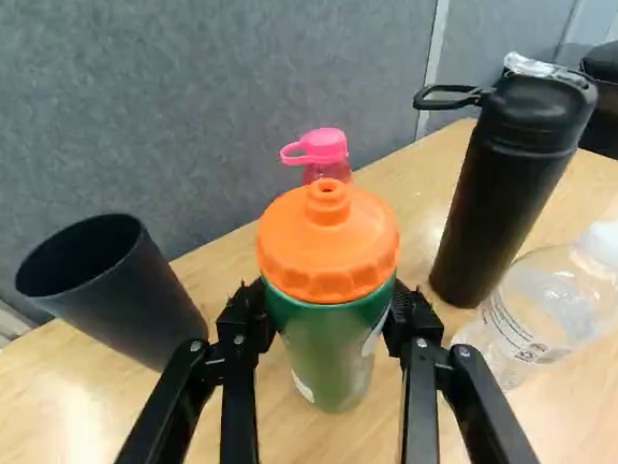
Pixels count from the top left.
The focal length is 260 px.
**Quick one: depth of the surface at (x=509, y=6)?**
The surface at (x=509, y=6) sits about 0.604 metres away.

**Is the surface at (x=223, y=271) nearer than 0.23 metres to the camera or not? True or false?**
false

**How much more distant than the surface at (x=155, y=352) is the surface at (x=357, y=116)?**
About 0.268 metres.

**Distance of the surface at (x=69, y=292) from the lens?**
0.180 metres, roughly.

**What distance is the surface at (x=134, y=316) from the camera at?**
About 0.223 metres from the camera.

**For this image, determine the depth of the surface at (x=572, y=451).**
I'd estimate 0.198 metres.

**If you measured straight from the surface at (x=509, y=6) to the surface at (x=155, y=352) with a ruler, what would you get?**
Around 1.032 metres.

**Distance of the surface at (x=134, y=316) relative to the surface at (x=572, y=451)?**
Roughly 0.402 metres.

